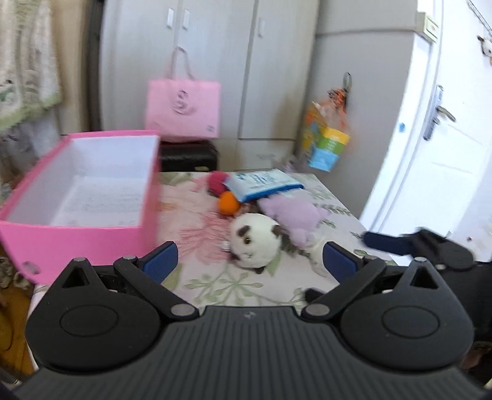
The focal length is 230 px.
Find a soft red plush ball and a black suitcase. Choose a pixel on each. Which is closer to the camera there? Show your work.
Soft red plush ball: at (217, 178), depth ≈ 43.1 cm
Black suitcase: at (195, 156), depth ≈ 93.0 cm
Comparison: 43.1 < 93.0
Closer to the camera: soft red plush ball
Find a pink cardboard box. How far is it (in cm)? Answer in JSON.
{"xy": [88, 200], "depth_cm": 36.0}
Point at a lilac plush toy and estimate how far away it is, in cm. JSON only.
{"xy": [296, 214], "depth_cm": 33.9}
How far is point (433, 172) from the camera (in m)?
0.74
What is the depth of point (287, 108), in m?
1.18
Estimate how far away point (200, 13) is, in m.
0.78
